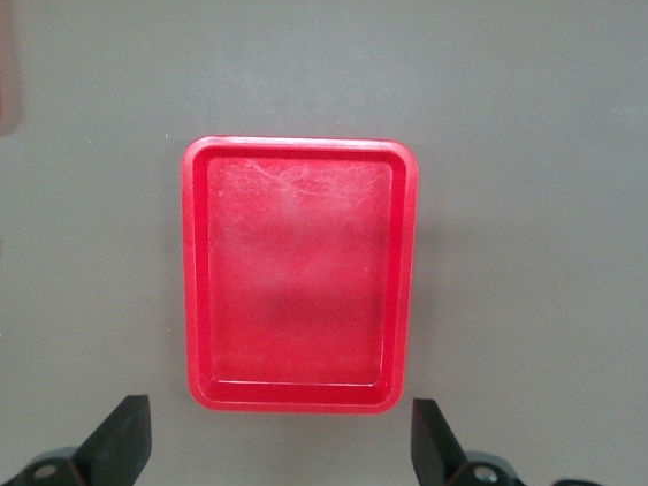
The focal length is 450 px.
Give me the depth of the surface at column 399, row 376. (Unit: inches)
21.4
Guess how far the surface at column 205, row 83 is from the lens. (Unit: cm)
50.4
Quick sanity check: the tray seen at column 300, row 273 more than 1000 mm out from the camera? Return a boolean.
False
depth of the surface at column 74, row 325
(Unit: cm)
55.6
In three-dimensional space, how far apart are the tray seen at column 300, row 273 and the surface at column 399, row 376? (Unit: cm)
17.4
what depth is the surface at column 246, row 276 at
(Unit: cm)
54.5
